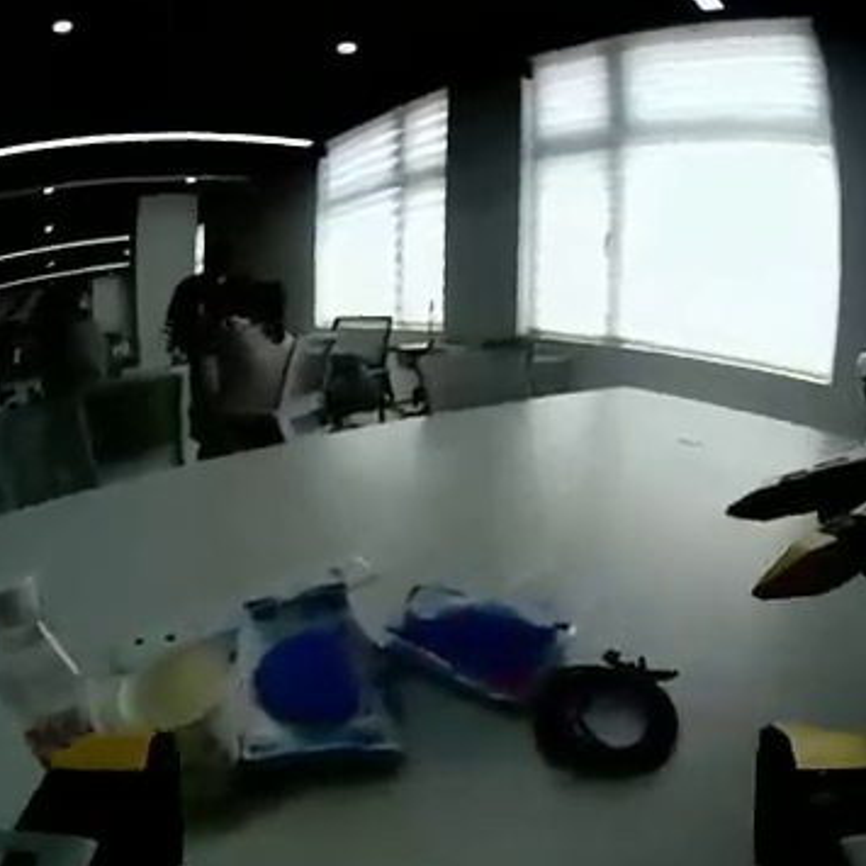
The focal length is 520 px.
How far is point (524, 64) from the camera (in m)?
2.199
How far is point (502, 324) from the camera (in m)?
2.855
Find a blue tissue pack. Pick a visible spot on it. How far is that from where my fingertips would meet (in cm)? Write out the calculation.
Where the fingertips would meet: pixel (483, 688), depth ≈ 12.4 cm
Blue tissue pack: pixel (495, 648), depth ≈ 39.9 cm
Forward = object depth − fingertip depth = 39.9 − 12.4 = 27.5 cm
Right of the fingertips ≈ 0.3 cm
Down from the fingertips ≈ 7.6 cm
Straight-line distance = √(forward² + right² + down²) = √(27.5² + 0.3² + 7.6²) = 28.5 cm
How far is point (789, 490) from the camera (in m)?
0.281
